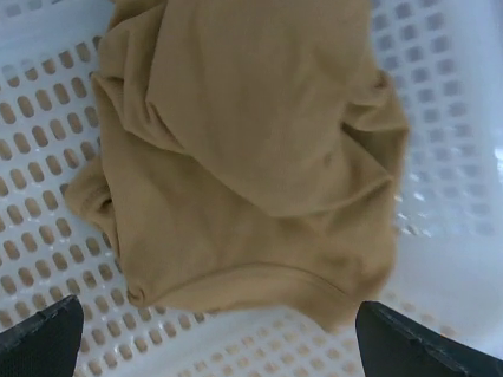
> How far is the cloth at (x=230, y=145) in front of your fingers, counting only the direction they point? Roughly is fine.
About 10 centimeters
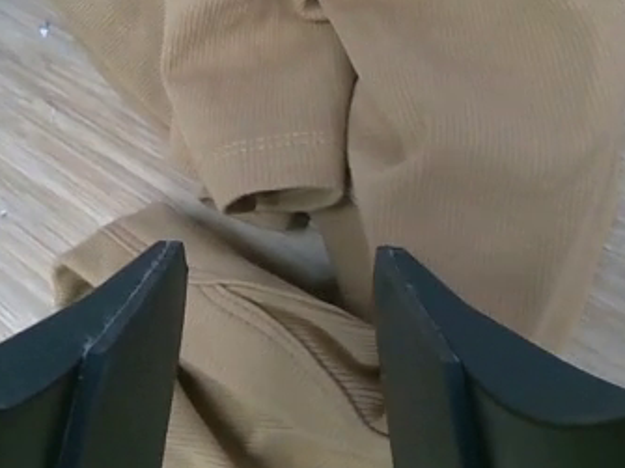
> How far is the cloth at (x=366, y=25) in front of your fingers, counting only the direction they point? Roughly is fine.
About 8 centimeters
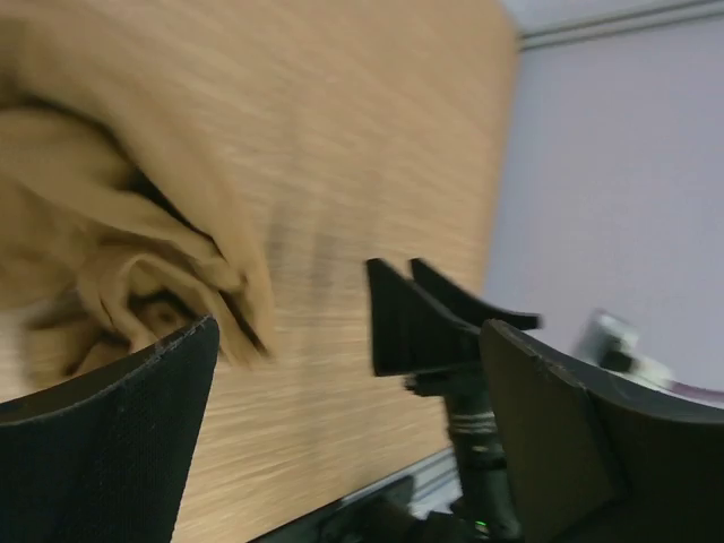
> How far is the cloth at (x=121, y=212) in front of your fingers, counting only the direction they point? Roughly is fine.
About 13 centimeters
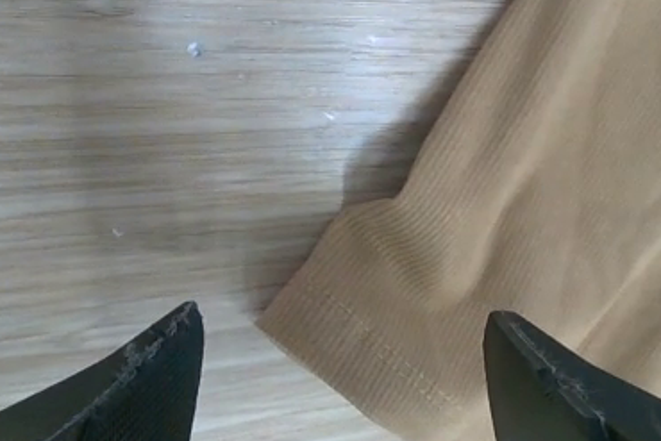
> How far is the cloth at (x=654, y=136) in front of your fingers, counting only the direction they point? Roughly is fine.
About 7 centimeters
